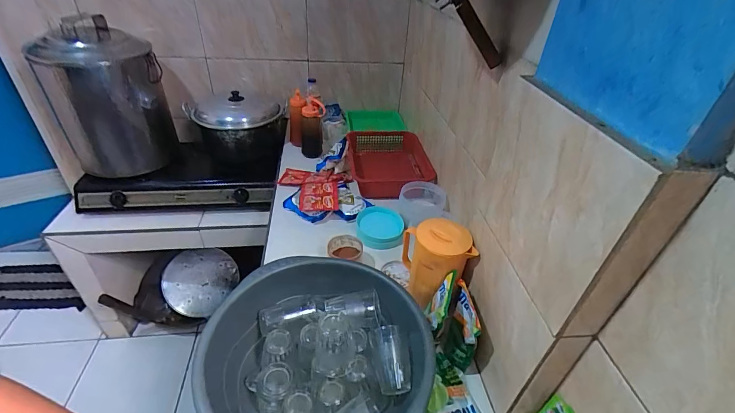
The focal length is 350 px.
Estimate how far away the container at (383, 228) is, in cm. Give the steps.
Edges: (356, 227), (404, 227)
True size ≈ 13.6 cm
Apparent size = 404 − 356 = 48 px
Distance = focal length × true size ÷ apparent size = 350 × 13.6 ÷ 48 = 99.2 cm
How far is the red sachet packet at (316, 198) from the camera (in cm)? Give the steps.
Edges: (299, 196), (338, 196)
True size ≈ 11.9 cm
Apparent size = 338 − 299 = 39 px
Distance = focal length × true size ÷ apparent size = 350 × 11.9 ÷ 39 = 106.8 cm
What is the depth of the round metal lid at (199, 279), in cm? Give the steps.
Edges: (160, 281), (239, 281)
True size ≈ 35.9 cm
Apparent size = 239 − 160 = 79 px
Distance = focal length × true size ÷ apparent size = 350 × 35.9 ÷ 79 = 159.1 cm
